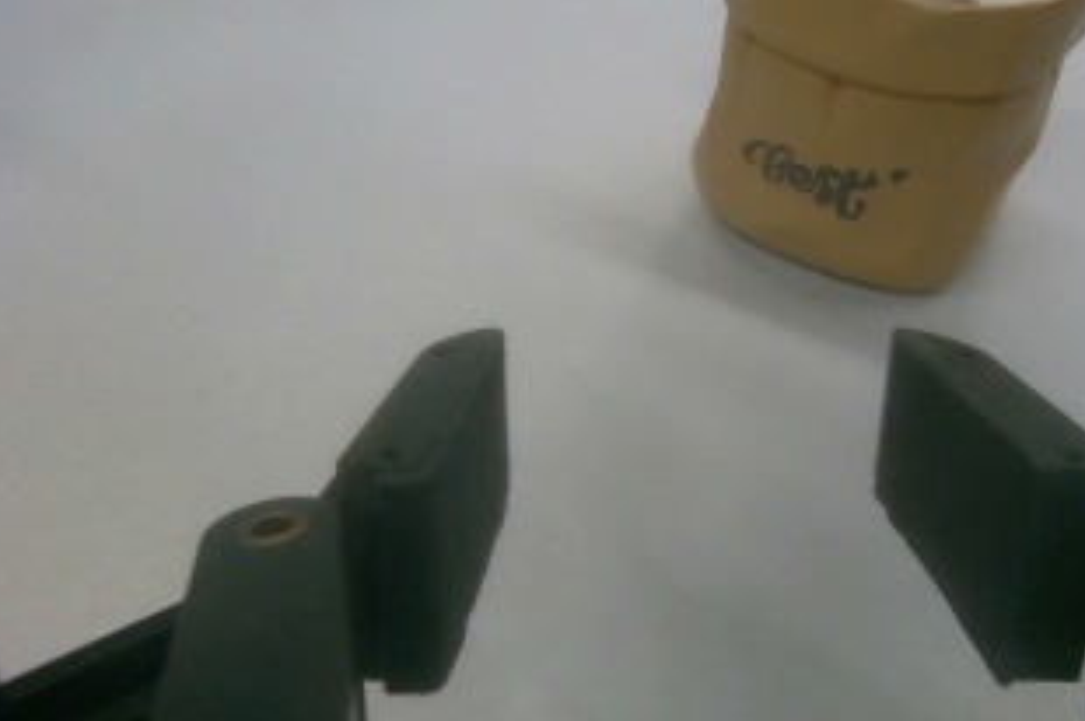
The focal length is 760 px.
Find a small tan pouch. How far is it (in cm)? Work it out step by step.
Pixel: (894, 124)
Endpoints: (722, 46), (1044, 111)
Apparent size = sqrt((1044 - 722)^2 + (111 - 46)^2) = 328 px
Real size ≈ 7.1 cm
Depth = focal length * real size / apparent size = 760 * 7.1 / 328 = 16.5 cm
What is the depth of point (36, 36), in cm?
31.7
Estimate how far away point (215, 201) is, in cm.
23.7
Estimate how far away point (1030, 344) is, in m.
0.185
